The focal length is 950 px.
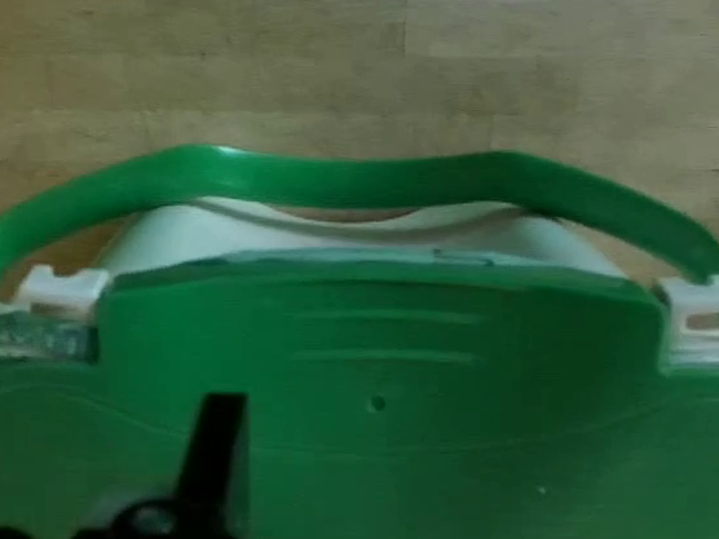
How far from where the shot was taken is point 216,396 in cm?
15.1

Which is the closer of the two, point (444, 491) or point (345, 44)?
point (444, 491)

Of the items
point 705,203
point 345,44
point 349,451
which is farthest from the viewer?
point 705,203

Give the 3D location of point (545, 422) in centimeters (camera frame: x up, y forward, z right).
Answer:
(-3.3, 20.2, 3.9)

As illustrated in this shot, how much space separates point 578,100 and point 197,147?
0.543 ft

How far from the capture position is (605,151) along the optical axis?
1.396ft

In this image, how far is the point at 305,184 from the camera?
0.415 meters

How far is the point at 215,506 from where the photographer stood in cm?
12.2

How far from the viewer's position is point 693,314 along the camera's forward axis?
0.205 m

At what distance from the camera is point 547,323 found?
0.649 ft

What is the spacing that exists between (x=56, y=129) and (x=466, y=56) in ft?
0.582

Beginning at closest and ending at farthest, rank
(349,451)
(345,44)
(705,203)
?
(349,451), (345,44), (705,203)

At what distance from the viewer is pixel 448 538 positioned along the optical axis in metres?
0.206

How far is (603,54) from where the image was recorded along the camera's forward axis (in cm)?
41.1

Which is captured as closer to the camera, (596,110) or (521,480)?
(521,480)

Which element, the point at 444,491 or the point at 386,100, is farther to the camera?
the point at 386,100

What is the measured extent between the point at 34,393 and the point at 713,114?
33.1 centimetres

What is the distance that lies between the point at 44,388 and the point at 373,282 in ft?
0.236

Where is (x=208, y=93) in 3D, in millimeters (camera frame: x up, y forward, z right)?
(74, 406, -64)

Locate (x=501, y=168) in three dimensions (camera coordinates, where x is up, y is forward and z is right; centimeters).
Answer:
(4.3, 41.7, 6.1)

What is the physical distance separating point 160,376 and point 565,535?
3.71 inches

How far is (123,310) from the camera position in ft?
0.629

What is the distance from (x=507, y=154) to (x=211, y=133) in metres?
0.129
